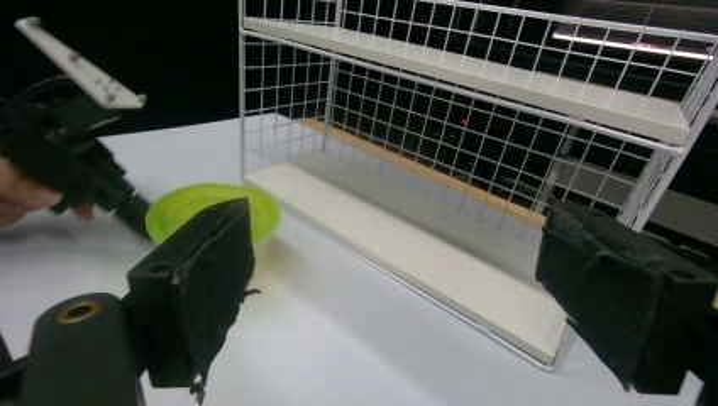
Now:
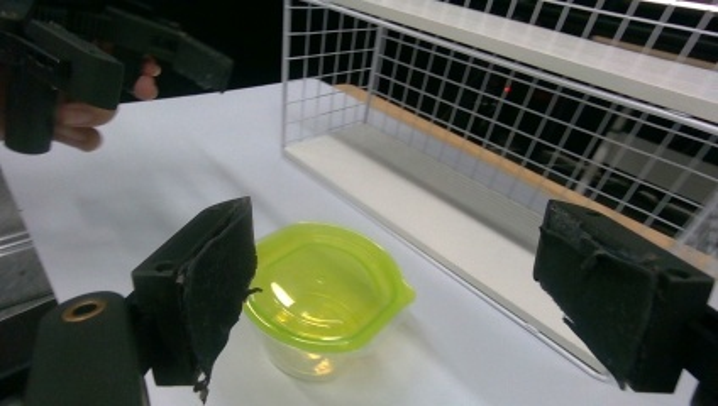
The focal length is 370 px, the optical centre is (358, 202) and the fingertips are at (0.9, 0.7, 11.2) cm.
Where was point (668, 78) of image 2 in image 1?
[610, 102]
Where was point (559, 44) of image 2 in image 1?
[513, 76]
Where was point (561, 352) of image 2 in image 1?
[510, 348]
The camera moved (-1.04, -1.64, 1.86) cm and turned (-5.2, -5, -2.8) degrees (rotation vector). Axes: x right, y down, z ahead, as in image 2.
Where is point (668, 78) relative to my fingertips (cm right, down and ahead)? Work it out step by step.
In image 1: (610, 102)
Lens distortion: small
Without the rotation = (610, 102) rotated by (5.2, 5, 2.8) degrees = (675, 71)
Parallax in x = 675 - 668 = 7 px, too small to triangulate
Depth by eye ≈ 22.7 cm
Right of the camera ≈ 19.2 cm
Down from the camera ≈ -7.7 cm
From the fingertips = (right, down, depth) - fingertips = (19.2, -7.7, 22.7) - (0.9, 0.7, 11.2) = (18.3, -8.4, 11.5) cm
Would closing now pinch that exact spot? no
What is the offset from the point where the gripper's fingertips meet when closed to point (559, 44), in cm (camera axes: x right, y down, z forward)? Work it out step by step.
In image 1: (513, 76)
Lens distortion: small
Without the rotation = (513, 76) rotated by (5.2, 5, 2.8) degrees = (567, 40)
Parallax in x = 567 - 559 = 8 px, too small to triangulate
Depth by eye ≈ 27.6 cm
Right of the camera ≈ 15.2 cm
Down from the camera ≈ -11.9 cm
From the fingertips = (right, down, depth) - fingertips = (15.2, -11.9, 27.6) - (0.9, 0.7, 11.2) = (14.3, -12.6, 16.4) cm
Would closing now pinch that exact spot? no
